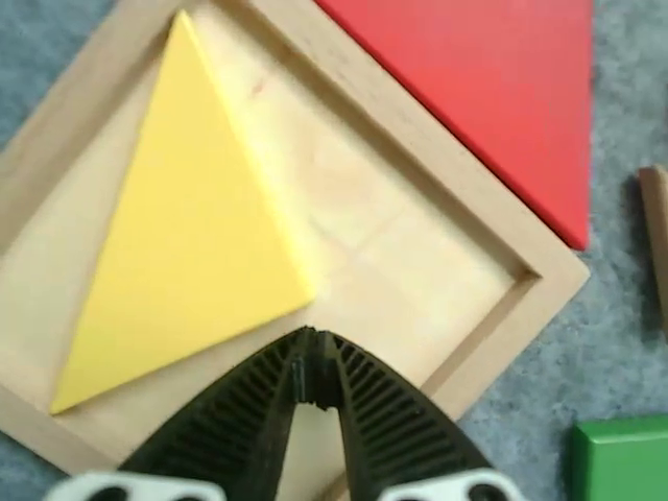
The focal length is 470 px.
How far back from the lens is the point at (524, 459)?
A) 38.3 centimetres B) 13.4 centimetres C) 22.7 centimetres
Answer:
B)
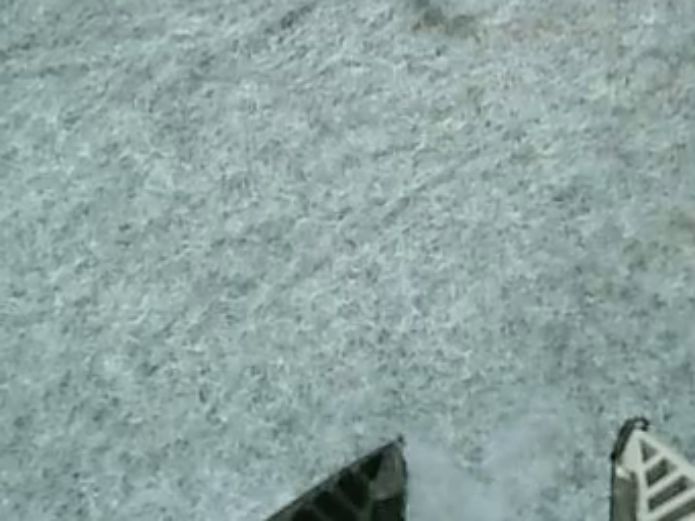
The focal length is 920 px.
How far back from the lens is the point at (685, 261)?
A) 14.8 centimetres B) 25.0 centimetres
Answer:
A)
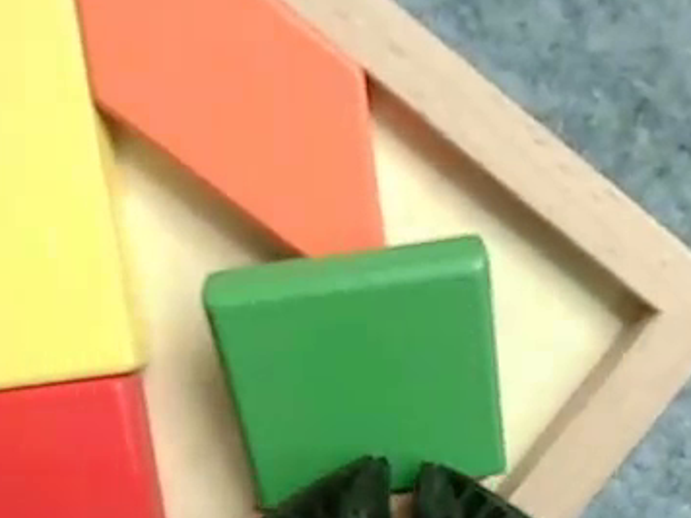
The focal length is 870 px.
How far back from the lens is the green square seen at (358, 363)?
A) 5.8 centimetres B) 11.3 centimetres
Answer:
B)
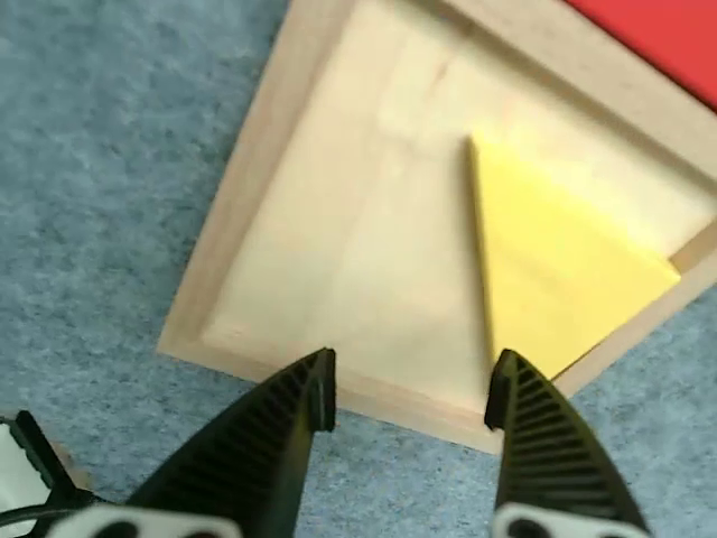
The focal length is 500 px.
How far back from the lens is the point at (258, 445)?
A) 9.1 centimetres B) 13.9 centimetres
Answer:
A)
